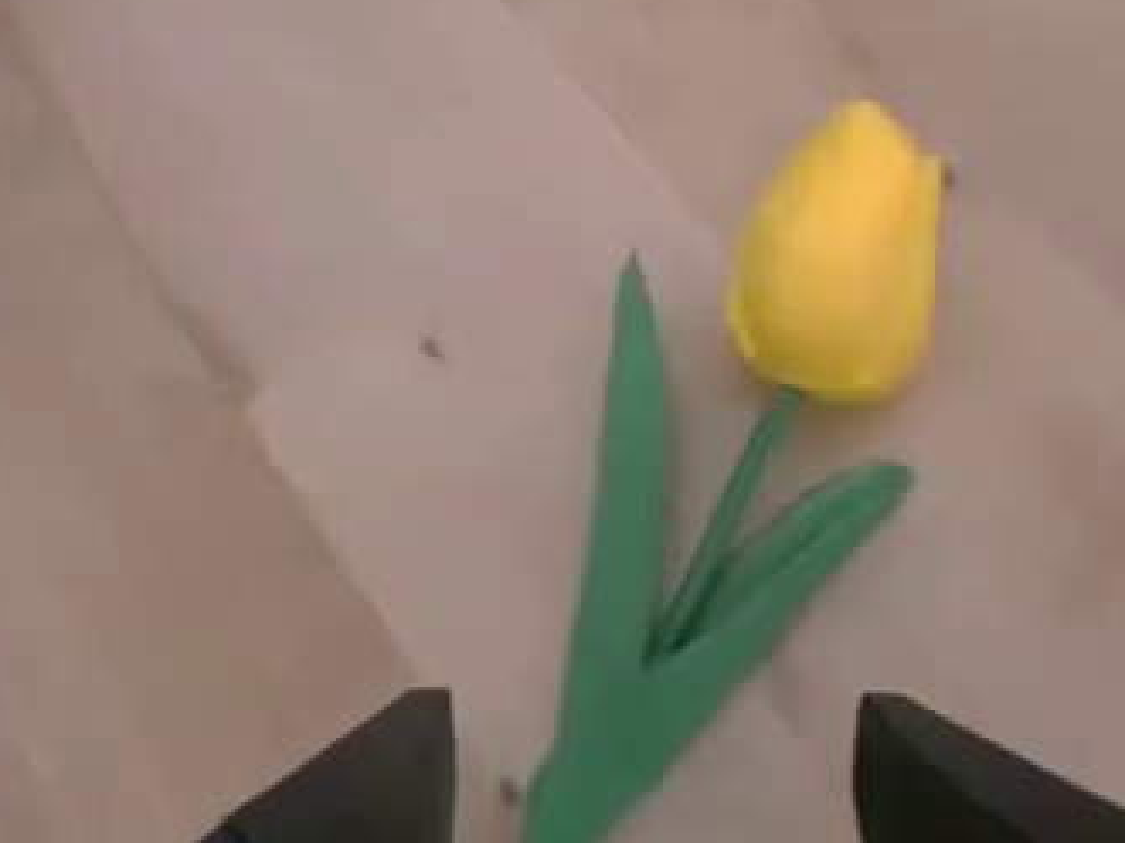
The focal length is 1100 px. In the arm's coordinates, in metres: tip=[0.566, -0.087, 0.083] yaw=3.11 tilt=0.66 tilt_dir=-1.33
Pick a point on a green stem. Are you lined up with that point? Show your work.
Green stem: at (606, 722)
Going straight down, the gripper lands at: (720, 777)
Gap right in the image ≈ -0.017 m
Gap up in the image ≈ 0.008 m
Image right, in the arm's axes = (cos(yaw), sin(yaw)) = (cos(3.11), sin(3.11)) = (-1.000, 0.032)
Image up, in the arm's axes = (-sin(yaw), cos(yaw)) = (-0.032, -1.000)
Move = gap right · image right + gap up · image up = -0.017 · (-1.000, 0.032) + 0.008 · (-0.032, -1.000) = (0.017, -0.009) m
Goal = tip + move = (0.566, -0.087) + (0.017, -0.009) = (0.583, -0.096) m
Distance to move = √(0.017² + (-0.009)²) = 0.019 m
Lined up (within 0.02 m)? 0.019 < 0.02, so yes
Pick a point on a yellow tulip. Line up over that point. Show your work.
Yellow tulip: at (841, 253)
Going straight down, the gripper lands at: (720, 777)
Gap right in the image ≈ 0.025 m
Gap up in the image ≈ 0.079 m
Image right, in the arm's axes = (cos(yaw), sin(yaw)) = (cos(3.11), sin(3.11)) = (-1.000, 0.032)
Image up, in the arm's axes = (-sin(yaw), cos(yaw)) = (-0.032, -1.000)
Move = gap right · image right + gap up · image up = 0.025 · (-1.000, 0.032) + 0.079 · (-0.032, -1.000) = (-0.028, -0.078) m
Goal = tip + move = (0.566, -0.087) + (-0.028, -0.078) = (0.538, -0.165) m
Distance to move = √((-0.028)² + (-0.078)²) = 0.083 m
Lined up before the move (within 0.02 m)? 0.083 ≥ 0.02, so no
